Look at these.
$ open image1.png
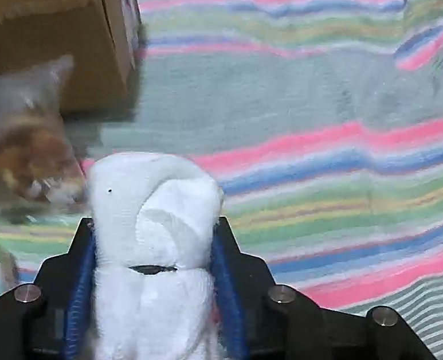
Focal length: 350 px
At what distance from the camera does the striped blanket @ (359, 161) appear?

It's about 0.177m away.

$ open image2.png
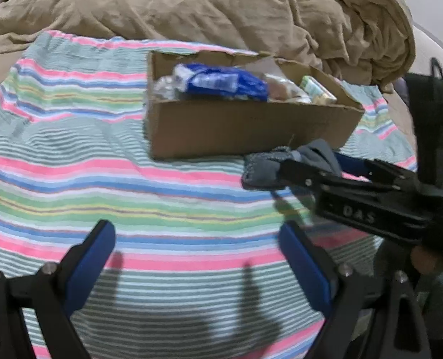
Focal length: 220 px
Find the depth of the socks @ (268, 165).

Somewhere near 0.203m.

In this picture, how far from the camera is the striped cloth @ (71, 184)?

The depth is 0.165m.

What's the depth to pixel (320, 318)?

It's about 0.172m away.

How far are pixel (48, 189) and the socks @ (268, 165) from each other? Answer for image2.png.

I'd say 0.215m.

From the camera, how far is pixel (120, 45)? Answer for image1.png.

I'd say 0.177m.

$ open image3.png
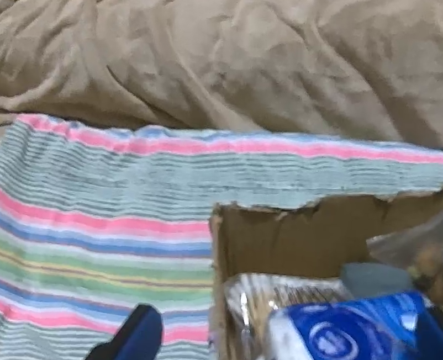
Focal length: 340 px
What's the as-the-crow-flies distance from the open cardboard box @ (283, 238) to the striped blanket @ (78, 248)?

It's about 0.155m.

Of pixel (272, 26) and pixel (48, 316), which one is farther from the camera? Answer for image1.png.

That's pixel (272, 26).

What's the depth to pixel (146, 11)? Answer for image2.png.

0.315m or so.

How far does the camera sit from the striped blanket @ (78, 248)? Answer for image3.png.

Close to 0.241m.

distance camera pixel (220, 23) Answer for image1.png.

I'd estimate 0.262m.

